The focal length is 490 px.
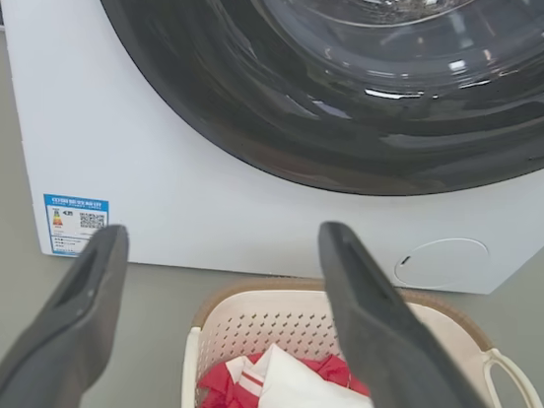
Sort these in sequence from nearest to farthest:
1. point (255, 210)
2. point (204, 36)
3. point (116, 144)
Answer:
point (204, 36) < point (116, 144) < point (255, 210)

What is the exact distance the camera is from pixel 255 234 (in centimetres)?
55.5

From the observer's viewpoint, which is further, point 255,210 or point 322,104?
point 255,210

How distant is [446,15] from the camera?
0.384 meters

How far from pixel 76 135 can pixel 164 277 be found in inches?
9.33

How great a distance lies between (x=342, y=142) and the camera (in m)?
0.419

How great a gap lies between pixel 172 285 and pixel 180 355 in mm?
88

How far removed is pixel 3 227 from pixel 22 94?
275mm

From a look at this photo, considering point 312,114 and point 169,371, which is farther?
point 169,371

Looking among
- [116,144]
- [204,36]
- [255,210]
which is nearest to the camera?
[204,36]

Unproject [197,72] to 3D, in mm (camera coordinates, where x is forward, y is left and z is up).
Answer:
(354, 58, 100)

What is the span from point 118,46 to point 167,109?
0.231 feet

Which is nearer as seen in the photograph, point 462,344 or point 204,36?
point 204,36

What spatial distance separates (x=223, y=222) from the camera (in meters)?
0.533

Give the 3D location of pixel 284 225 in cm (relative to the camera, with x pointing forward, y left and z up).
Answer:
(54.3, -1.1, -2.3)

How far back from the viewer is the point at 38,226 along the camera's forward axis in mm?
516

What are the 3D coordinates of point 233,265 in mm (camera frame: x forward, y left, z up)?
(603, 51, -76)

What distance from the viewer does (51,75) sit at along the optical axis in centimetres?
36.6

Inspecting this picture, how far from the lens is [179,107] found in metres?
0.375

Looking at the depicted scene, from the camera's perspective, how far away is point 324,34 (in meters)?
0.373

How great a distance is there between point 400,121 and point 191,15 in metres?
0.196

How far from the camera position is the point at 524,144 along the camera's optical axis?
1.392 ft

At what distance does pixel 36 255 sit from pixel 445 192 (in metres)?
0.470
